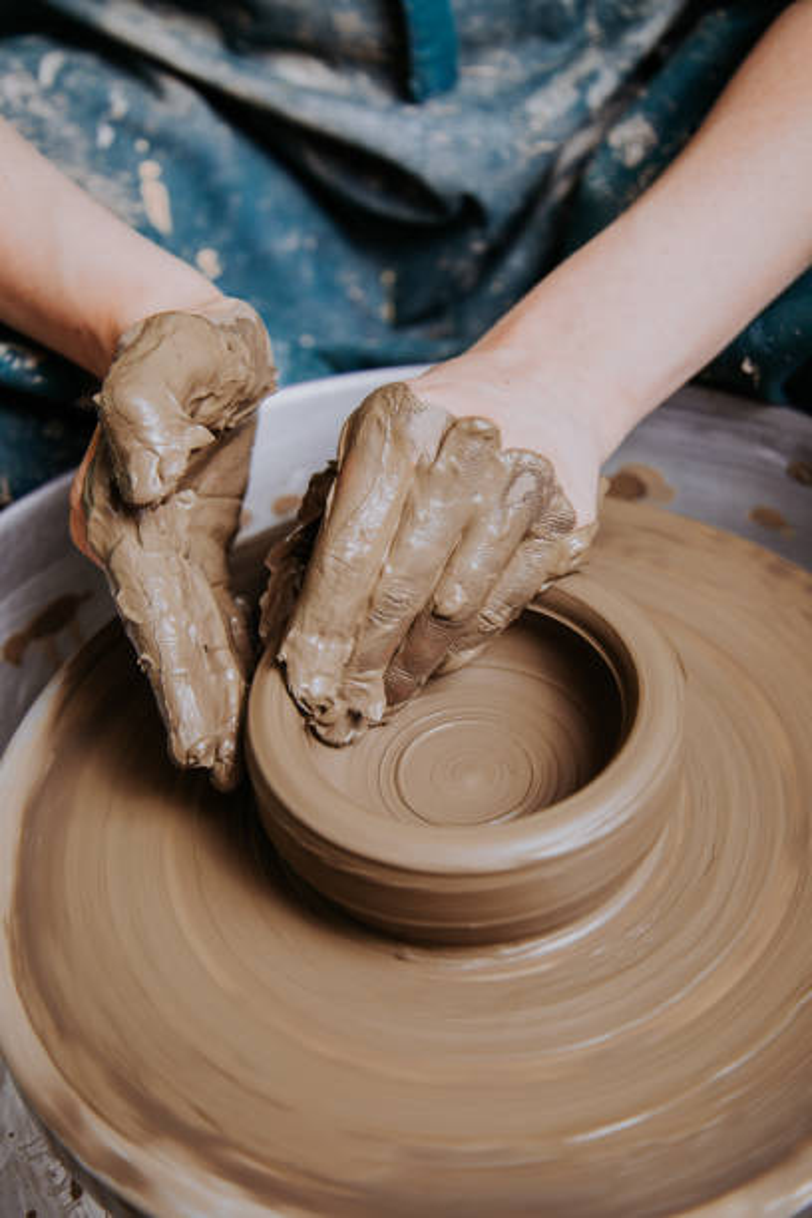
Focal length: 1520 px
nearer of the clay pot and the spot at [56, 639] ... clay pot
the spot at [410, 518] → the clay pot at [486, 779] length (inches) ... 4
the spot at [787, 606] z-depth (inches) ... 26
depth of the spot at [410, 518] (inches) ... 22
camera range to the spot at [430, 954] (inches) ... 21
